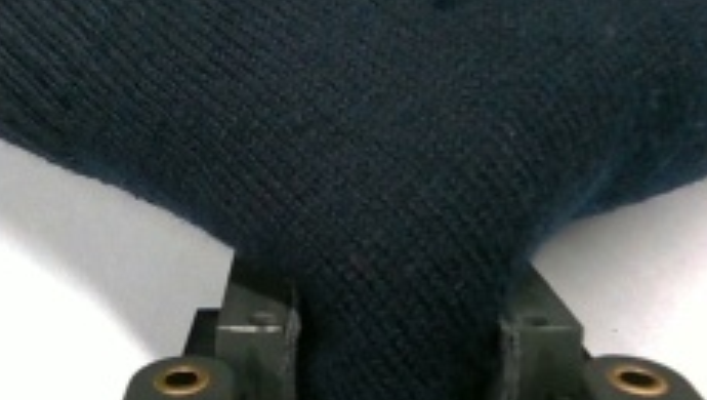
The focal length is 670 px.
* **front-most of pixel column 281, row 346, pixel column 38, row 23:** pixel column 281, row 346
* **the garment @ column 398, row 367 depth:** 7.8 centimetres
* **lens-to-pixel column 222, row 213 distance:** 8.9 centimetres
